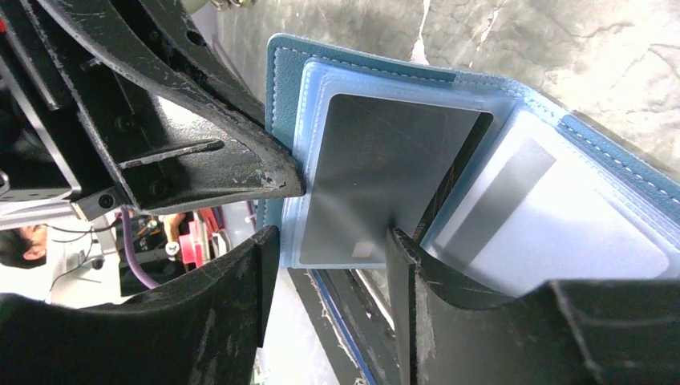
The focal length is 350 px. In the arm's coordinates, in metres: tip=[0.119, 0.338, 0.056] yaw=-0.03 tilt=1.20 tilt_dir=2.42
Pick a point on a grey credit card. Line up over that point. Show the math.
Grey credit card: at (393, 140)
Where the gripper would land: (332, 234)
Error right in the image ≈ 0.029 m
Error up in the image ≈ 0.042 m
Image right, in the arm's axes = (cos(yaw), sin(yaw)) = (cos(-0.03), sin(-0.03)) = (1.000, -0.030)
Image up, in the arm's axes = (-sin(yaw), cos(yaw)) = (0.030, 1.000)
Move = error right × image right + error up × image up = 0.029 × (1.000, -0.030) + 0.042 × (0.030, 1.000) = (0.030, 0.041) m
Target = tip + move = (0.119, 0.338) + (0.030, 0.041) = (0.149, 0.379) m
Distance to move = √(0.030² + 0.041²) = 0.051 m
Lined up before the move (within 0.02 m)? 0.051 ≥ 0.02, so no
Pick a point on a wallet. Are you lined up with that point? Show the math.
Wallet: at (440, 154)
Where the gripper would land: (332, 234)
Error right in the image ≈ 0.032 m
Error up in the image ≈ 0.037 m
Image right, in the arm's axes = (cos(yaw), sin(yaw)) = (cos(-0.03), sin(-0.03)) = (1.000, -0.030)
Image up, in the arm's axes = (-sin(yaw), cos(yaw)) = (0.030, 1.000)
Move = error right × image right + error up × image up = 0.032 × (1.000, -0.030) + 0.037 × (0.030, 1.000) = (0.033, 0.036) m
Target = tip + move = (0.119, 0.338) + (0.033, 0.036) = (0.152, 0.374) m
Distance to move = √(0.033² + 0.036²) = 0.049 m
Lined up (within 0.02 m)? 0.049 ≥ 0.02, so no
